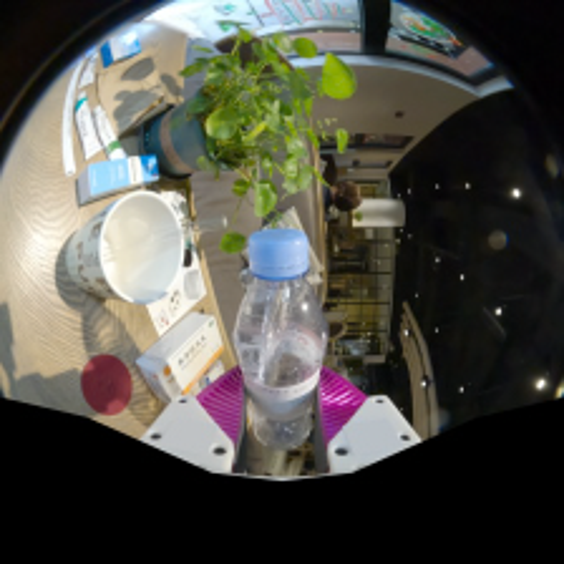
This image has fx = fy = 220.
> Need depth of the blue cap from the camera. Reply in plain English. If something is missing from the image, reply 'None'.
Roughly 0.08 m.
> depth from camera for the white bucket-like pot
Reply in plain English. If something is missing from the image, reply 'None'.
It's 0.16 m away.
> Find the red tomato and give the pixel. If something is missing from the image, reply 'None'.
None
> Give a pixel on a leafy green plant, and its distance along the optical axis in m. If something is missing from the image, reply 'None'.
(260, 101), 0.18 m
